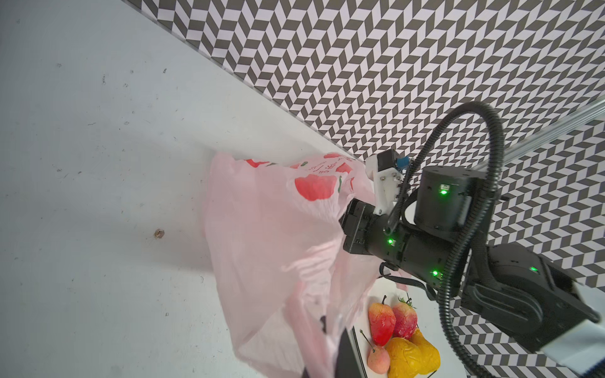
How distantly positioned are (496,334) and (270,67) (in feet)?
3.119

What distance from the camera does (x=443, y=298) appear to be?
22.8 centimetres

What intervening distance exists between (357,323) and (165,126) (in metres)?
0.467

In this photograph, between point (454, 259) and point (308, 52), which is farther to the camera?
point (308, 52)

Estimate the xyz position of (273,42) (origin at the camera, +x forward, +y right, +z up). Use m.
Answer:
(0.452, -0.103, 0.326)

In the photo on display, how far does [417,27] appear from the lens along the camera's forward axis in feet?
1.502

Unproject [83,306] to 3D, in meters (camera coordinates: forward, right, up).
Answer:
(0.209, -0.237, -0.094)

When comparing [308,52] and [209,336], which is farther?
[308,52]

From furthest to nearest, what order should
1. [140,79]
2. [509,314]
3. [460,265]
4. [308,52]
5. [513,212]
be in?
1. [513,212]
2. [308,52]
3. [140,79]
4. [460,265]
5. [509,314]

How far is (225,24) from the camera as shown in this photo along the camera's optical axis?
423 mm

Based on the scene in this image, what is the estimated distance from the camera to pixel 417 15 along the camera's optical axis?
1.444 ft

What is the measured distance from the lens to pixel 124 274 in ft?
0.775

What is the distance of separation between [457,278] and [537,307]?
0.201ft

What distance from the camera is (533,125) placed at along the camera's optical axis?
69.7cm

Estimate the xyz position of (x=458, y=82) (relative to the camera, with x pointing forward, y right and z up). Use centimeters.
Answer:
(56.5, 36.5, 30.6)

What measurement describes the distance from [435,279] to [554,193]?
2.433 feet

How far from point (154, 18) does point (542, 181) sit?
3.641 ft

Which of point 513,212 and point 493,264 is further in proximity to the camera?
point 513,212

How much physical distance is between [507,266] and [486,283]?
0.085ft

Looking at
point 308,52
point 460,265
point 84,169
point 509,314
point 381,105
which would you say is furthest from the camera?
point 381,105

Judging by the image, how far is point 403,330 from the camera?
44.6cm

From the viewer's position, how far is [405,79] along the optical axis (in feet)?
1.792

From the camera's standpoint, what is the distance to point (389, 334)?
41.5 cm
